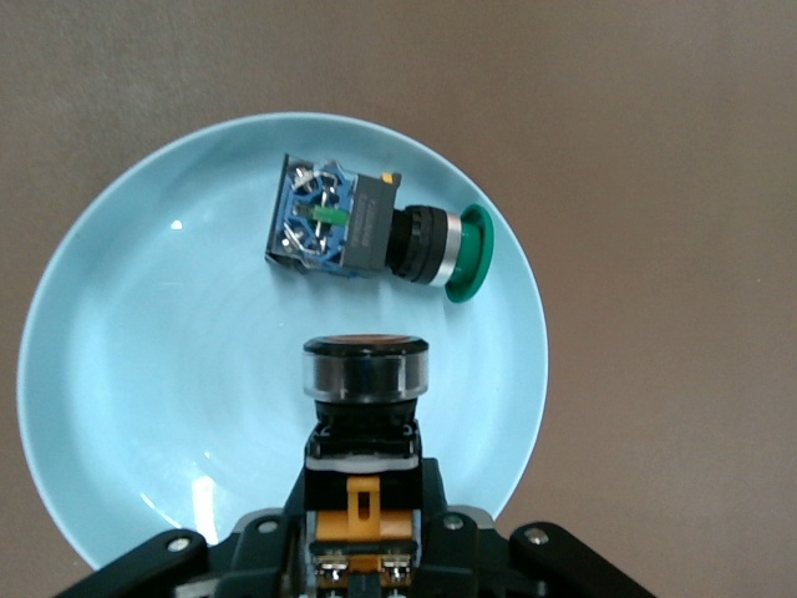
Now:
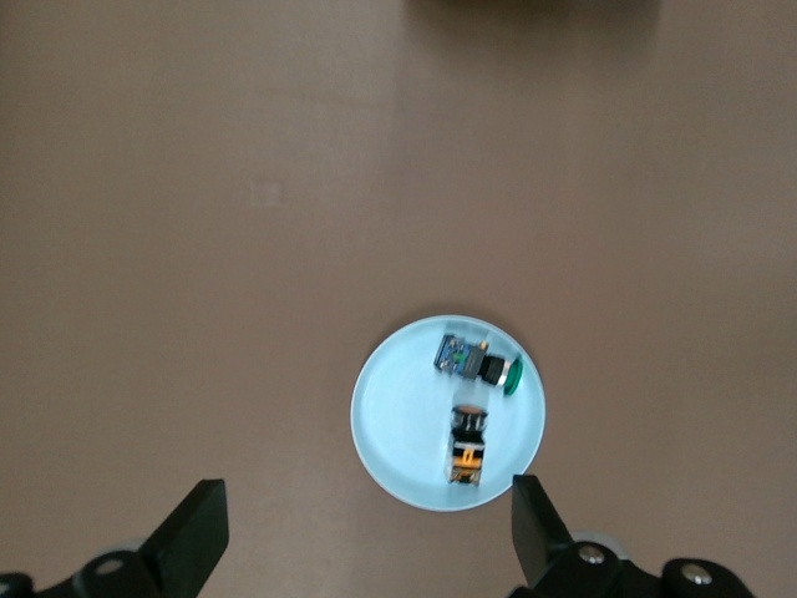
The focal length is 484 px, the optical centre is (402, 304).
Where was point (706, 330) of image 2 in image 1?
[759, 138]
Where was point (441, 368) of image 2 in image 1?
[286, 258]
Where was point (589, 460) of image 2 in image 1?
[621, 409]
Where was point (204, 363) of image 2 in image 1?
out of view
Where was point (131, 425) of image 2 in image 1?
out of view
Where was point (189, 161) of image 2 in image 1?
out of view
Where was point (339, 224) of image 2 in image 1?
out of view
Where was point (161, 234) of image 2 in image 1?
out of view
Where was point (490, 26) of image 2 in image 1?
out of view
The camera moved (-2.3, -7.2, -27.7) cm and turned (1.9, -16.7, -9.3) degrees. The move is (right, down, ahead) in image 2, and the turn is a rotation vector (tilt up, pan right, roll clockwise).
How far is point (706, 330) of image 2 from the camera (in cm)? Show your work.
Same point in image 1: (759, 138)
Lens distortion: small
With the camera's turn undone = (759, 138) rotated by (-1.9, 16.7, 9.3) degrees = (1073, 195)
Parallax in x = 1073 - 706 = 367 px
Pixels from centre = 1073 - 402 = 671 px
Depth = (focal length * move right - pixels from centre * move ahead) / parallax = (484 * (-2.3) - 671 * (-27.7)) / 367 = (-1113.2 - (-18586.7)) / 367 = 17473.5 / 367 = 47.6 cm
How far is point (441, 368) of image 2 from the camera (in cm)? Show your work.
Same point in image 1: (286, 258)
Lens distortion: small
With the camera's turn undone = (286, 258) rotated by (-1.9, 16.7, 9.3) degrees = (436, 269)
Parallax in y = 269 - 368 = -99 px
Pixels from centre = 269 - 304 = -35 px
Depth = (focal length * move down - pixels from centre * move ahead) / parallax = (484 * (-7.2) - (-35) * (-27.7)) / (-99) = (-3484.8 - 969.5) / (-99) = -4454.3 / (-99) = 45.0 cm
